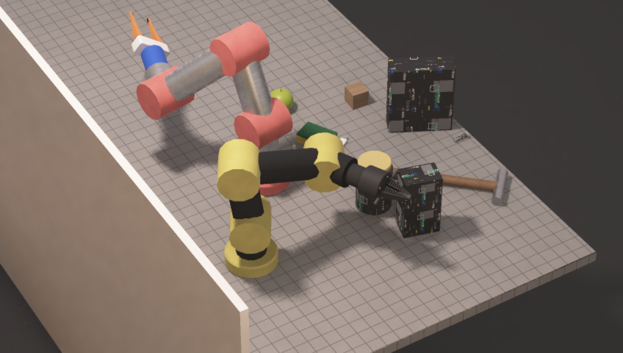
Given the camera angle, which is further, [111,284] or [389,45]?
[389,45]

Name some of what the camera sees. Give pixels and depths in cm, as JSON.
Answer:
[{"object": "box", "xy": [421, 201], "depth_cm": 417.0}]

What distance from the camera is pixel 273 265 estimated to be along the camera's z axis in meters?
4.14

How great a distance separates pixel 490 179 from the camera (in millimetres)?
4392

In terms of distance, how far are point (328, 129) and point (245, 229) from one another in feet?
1.80

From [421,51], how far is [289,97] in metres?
1.57

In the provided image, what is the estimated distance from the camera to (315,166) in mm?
4085

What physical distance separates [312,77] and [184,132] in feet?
1.30

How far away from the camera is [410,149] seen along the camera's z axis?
14.697ft

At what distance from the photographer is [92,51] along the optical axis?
4.79m

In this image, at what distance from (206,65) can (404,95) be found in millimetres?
537

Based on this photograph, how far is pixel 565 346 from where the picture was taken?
5.01m

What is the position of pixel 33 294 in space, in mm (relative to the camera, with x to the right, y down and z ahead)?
(-782, 332, 5049)

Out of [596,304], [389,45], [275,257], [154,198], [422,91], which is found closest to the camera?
[154,198]

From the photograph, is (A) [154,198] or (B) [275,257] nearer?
(A) [154,198]

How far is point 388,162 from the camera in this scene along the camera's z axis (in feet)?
13.87

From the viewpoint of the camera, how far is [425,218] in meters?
4.21

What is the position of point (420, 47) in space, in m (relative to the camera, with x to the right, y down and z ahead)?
(0.369, -0.436, 6.074)
